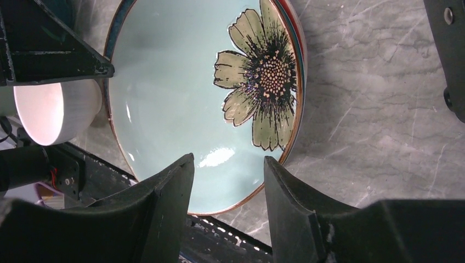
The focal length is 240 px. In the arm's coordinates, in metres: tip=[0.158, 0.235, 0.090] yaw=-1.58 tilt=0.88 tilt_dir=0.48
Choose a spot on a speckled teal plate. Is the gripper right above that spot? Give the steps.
Speckled teal plate: at (238, 60)
Going straight down, the gripper lands at: (253, 149)
Gap right in the image ≈ -0.015 m
Gap up in the image ≈ 0.067 m
Image right, in the arm's axes = (cos(yaw), sin(yaw)) = (cos(-1.58), sin(-1.58)) = (-0.009, -1.000)
Image up, in the arm's axes = (-sin(yaw), cos(yaw)) = (1.000, -0.009)
Move = gap right × image right + gap up × image up = -0.015 × (-0.009, -1.000) + 0.067 × (1.000, -0.009) = (0.067, 0.014) m
Goal = tip + move = (0.158, 0.235) + (0.067, 0.014) = (0.225, 0.249) m
Length of the move = √(0.067² + 0.014²) = 0.068 m
Lined up (within 0.02 m)? 0.068 ≥ 0.02, so no
